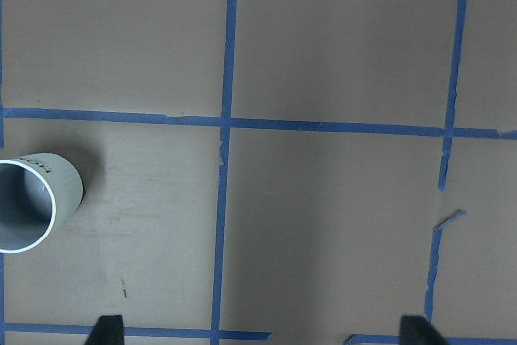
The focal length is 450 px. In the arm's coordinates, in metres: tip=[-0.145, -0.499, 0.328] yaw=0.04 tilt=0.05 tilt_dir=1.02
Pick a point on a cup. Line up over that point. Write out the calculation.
Cup: at (11, 200)
Where the gripper would land: (228, 195)
Gap right in the image ≈ -0.230 m
Gap up in the image ≈ 0.001 m
Image right, in the arm's axes = (cos(yaw), sin(yaw)) = (cos(0.04), sin(0.04)) = (0.999, 0.040)
Image up, in the arm's axes = (-sin(yaw), cos(yaw)) = (-0.040, 0.999)
Move = gap right × image right + gap up × image up = -0.230 × (0.999, 0.040) + 0.001 × (-0.040, 0.999) = (-0.230, -0.008) m
Goal = tip + move = (-0.145, -0.499) + (-0.230, -0.008) = (-0.375, -0.507) m
Length of the move = √((-0.230)² + (-0.008)²) = 0.230 m
Lined up already (within 0.02 m)? 0.230 ≥ 0.02, so no
